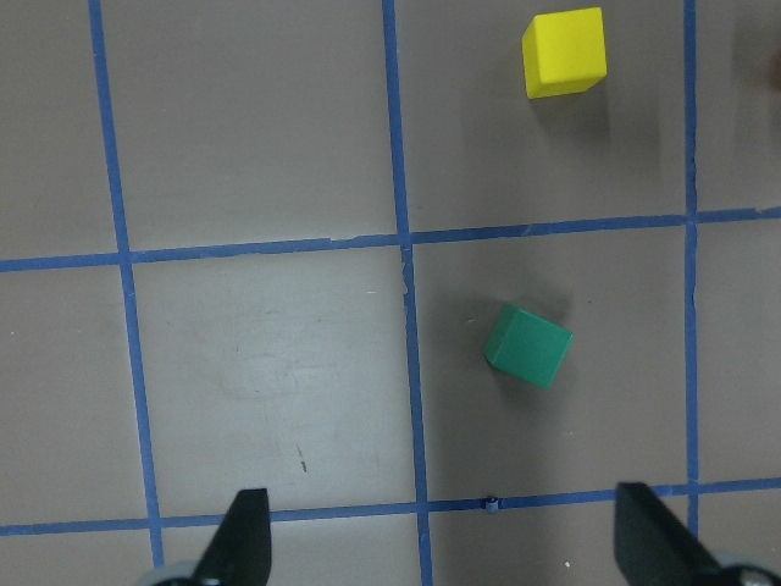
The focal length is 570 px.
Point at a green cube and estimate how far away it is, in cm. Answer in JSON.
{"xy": [527, 347], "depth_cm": 44.0}
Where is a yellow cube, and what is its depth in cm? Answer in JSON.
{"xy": [563, 43], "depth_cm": 41.0}
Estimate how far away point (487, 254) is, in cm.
47.5
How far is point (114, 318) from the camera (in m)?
0.484
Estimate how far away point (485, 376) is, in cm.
49.2
